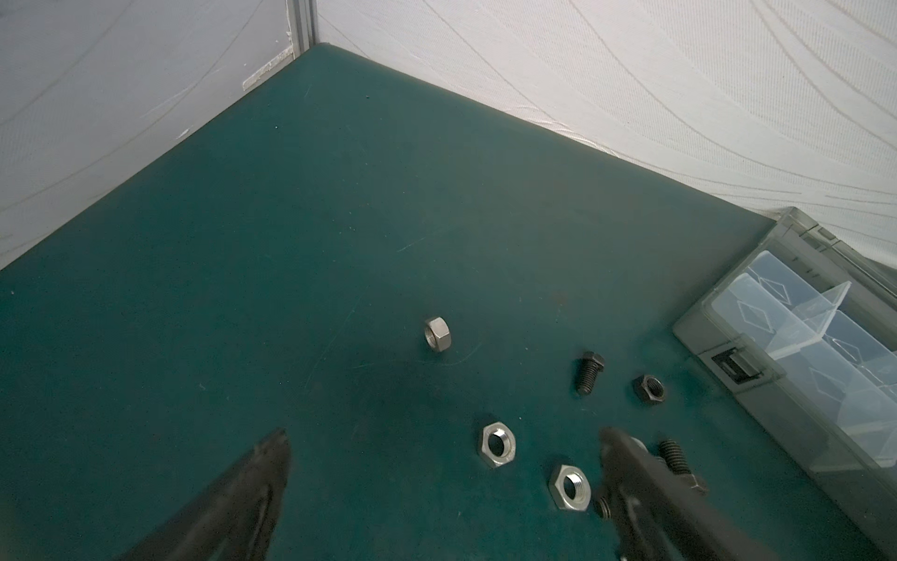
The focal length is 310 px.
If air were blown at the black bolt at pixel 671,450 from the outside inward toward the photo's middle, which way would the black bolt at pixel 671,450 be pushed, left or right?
left

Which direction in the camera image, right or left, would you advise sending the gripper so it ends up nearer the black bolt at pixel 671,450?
right

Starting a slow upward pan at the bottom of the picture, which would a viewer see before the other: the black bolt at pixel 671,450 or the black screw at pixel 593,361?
the black bolt

